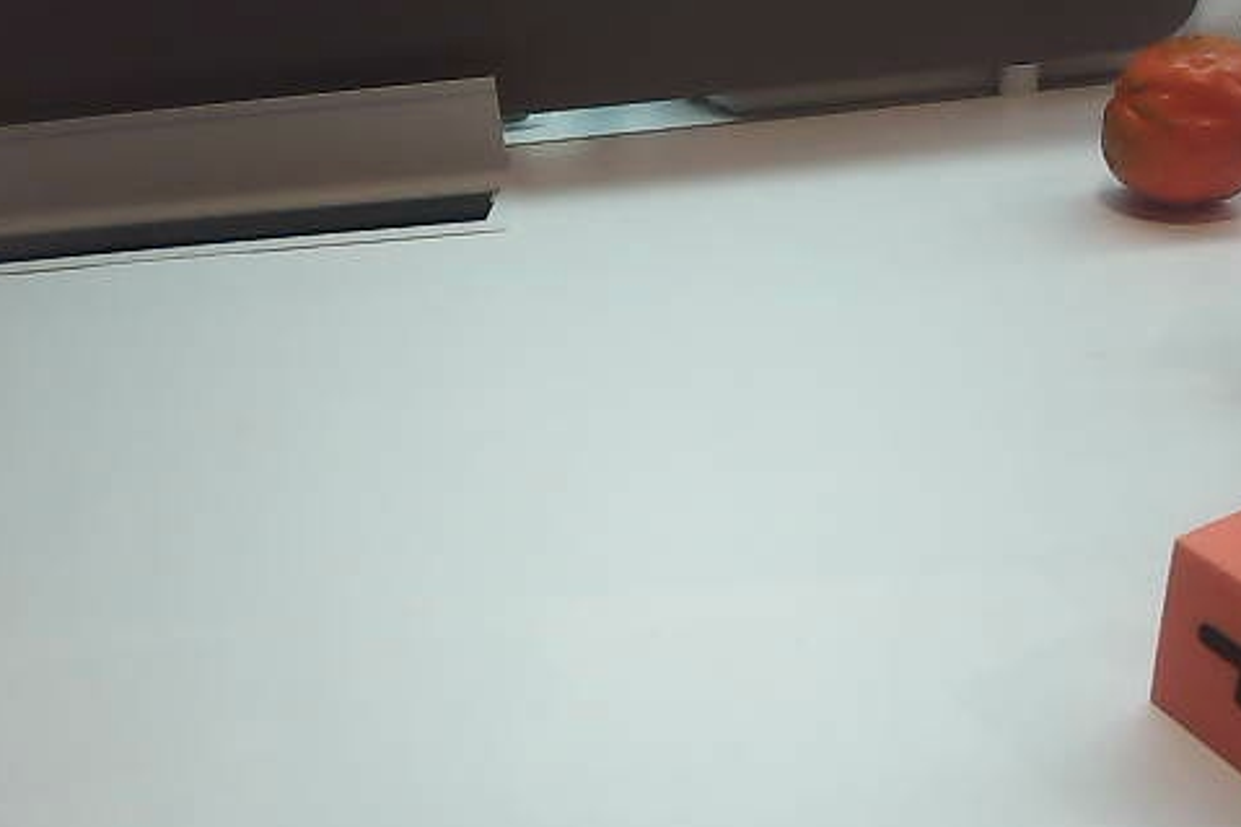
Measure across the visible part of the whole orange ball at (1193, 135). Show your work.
True size ≈ 7.3 cm
Edge pixels: (1193, 37), (1193, 203)
Apparent size = 203 − 37 = 166 px
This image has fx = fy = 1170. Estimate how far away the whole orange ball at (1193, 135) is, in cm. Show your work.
Depth = focal length × true size / apparent size = 1170 × 7.3 / 166 = 51.5 cm
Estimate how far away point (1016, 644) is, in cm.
32.2
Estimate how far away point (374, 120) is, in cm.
71.0
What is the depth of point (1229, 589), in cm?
26.0
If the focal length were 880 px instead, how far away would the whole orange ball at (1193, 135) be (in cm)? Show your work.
Depth = focal length × true size / apparent size = 880 × 7.3 / 166 = 38.7 cm
